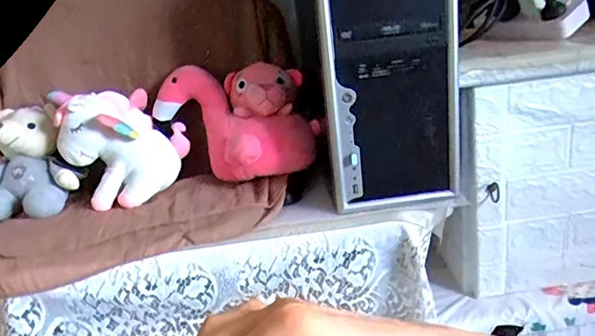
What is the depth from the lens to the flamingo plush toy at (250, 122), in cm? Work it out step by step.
Opposite edges: (156, 119), (317, 120)
Physical size across the line of sight ≈ 26.5 cm
Size in pixels = √((317 − 156)² + (120 − 119)²) = 161 px
Focal length ≈ 490 px
Distance from the camera = focal length × physical size ÷ size in pixels = 490 × 26.5 ÷ 161 = 80.7 cm
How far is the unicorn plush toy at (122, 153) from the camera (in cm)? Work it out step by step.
Opposite edges: (57, 146), (190, 146)
Physical size across the line of sight ≈ 21.9 cm
Size in pixels = 190 − 57 = 133 px
Distance from the camera = focal length × physical size ÷ size in pixels = 490 × 21.9 ÷ 133 = 80.7 cm
